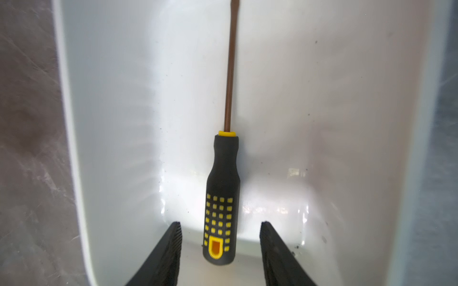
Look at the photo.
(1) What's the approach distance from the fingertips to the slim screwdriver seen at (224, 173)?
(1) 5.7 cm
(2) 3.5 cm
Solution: (2) 3.5 cm
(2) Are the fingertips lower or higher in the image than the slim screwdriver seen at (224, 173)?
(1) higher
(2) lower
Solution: (2) lower
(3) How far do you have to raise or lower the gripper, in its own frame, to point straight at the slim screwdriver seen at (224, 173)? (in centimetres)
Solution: 1.2 cm up
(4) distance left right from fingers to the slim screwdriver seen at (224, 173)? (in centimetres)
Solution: 0.1 cm right
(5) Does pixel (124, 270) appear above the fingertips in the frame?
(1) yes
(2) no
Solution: (2) no
